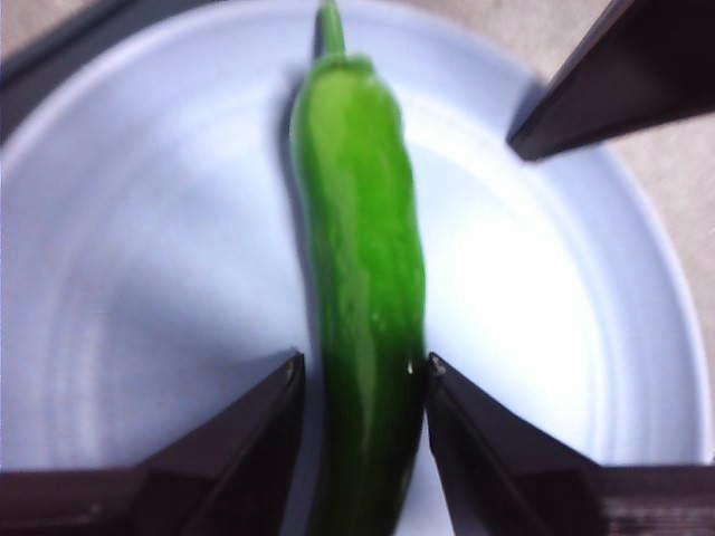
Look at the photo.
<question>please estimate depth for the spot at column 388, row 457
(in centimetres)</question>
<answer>12.3 cm.</answer>
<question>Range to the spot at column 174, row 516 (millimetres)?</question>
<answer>62 mm.</answer>
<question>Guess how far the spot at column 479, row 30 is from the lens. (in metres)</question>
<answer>0.342 m.</answer>
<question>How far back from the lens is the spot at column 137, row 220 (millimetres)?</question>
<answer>137 mm.</answer>
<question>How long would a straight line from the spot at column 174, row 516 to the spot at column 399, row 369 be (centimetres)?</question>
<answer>7.1 cm.</answer>
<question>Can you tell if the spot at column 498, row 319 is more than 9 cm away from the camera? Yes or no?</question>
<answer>Yes.</answer>
